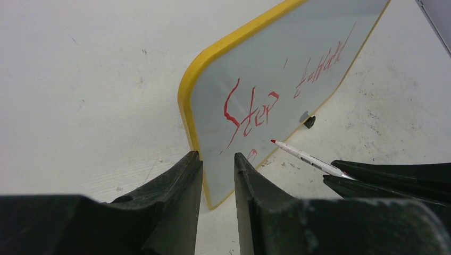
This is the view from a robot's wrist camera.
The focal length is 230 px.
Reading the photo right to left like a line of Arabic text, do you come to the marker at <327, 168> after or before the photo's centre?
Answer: before
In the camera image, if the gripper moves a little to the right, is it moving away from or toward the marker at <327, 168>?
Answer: toward
